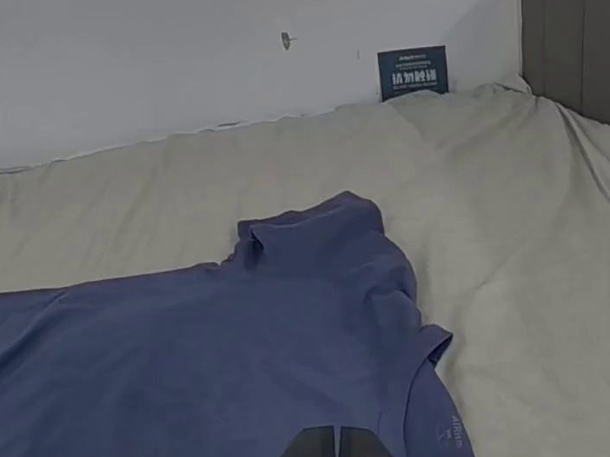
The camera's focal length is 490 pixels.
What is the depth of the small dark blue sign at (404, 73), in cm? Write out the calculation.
Physical size ≈ 17.3 cm
Edges: (380, 76), (447, 69)
Size in the image = √((447 − 380)² + (76 − 69)²) = 67 px
Distance = focal length × physical size / size in the image = 490 × 17.3 / 67 = 126.5 cm
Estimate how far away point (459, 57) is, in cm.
119.9
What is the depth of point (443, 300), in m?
0.460
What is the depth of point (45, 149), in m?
1.186
